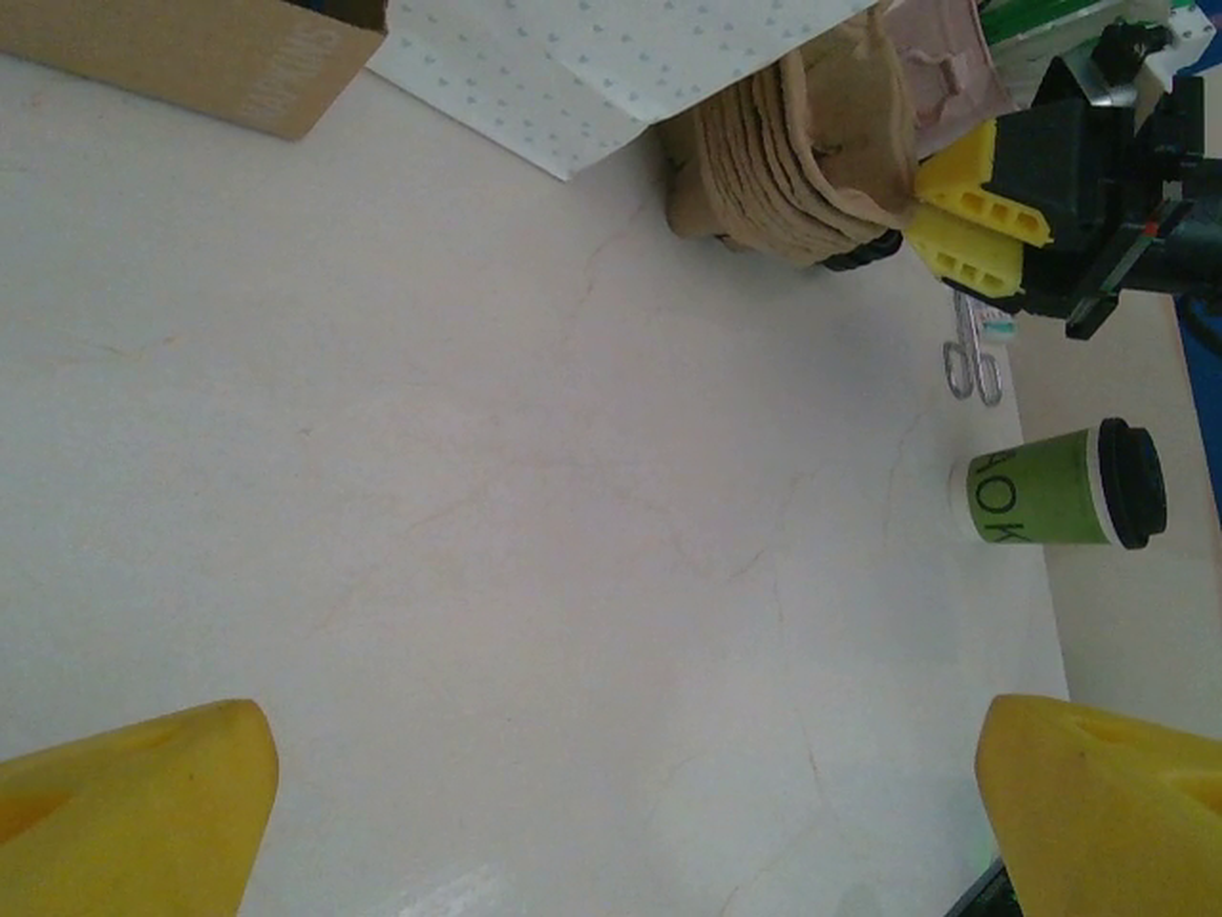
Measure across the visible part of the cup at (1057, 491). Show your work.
Physical size ≈ 7.3 cm
Edges: (1057, 436), (1057, 543)
Size in pixels = 543 - 436 = 107 px
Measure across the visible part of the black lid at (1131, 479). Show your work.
Physical size ≈ 8.3 cm
Edges: (1122, 420), (1143, 545)
Size in pixels = √((1143 - 1122)² + (545 - 420)²) = 127 px
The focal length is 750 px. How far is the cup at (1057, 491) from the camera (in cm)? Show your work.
Depth = focal length × physical size / size in pixels = 750 × 7.3 / 107 = 51.2 cm
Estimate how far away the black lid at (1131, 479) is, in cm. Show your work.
Depth = focal length × physical size / size in pixels = 750 × 8.3 / 127 = 49.0 cm
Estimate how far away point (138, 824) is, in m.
0.070
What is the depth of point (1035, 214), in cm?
31.4
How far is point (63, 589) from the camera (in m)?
0.176
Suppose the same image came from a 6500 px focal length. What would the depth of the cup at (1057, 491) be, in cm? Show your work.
Depth = focal length × physical size / size in pixels = 6500 × 7.3 / 107 = 443.5 cm
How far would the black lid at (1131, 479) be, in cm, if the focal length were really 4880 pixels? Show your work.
Depth = focal length × physical size / size in pixels = 4880 × 8.3 / 127 = 318.9 cm
